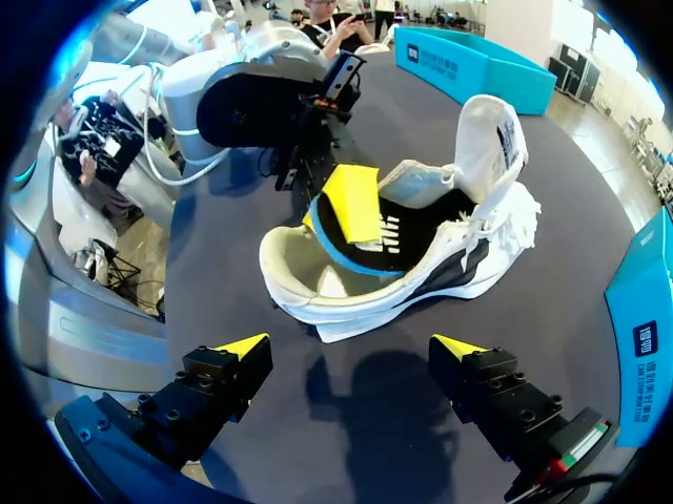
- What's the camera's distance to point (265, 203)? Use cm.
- Its depth is about 29 cm.
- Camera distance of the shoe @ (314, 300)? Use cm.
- The camera is 13 cm from the shoe @ (314, 300).
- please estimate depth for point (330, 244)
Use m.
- 0.12 m from the camera.
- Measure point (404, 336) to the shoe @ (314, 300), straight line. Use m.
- Estimated: 0.11 m.
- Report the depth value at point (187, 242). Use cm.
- 29 cm, roughly.
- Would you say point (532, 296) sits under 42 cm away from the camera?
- Yes
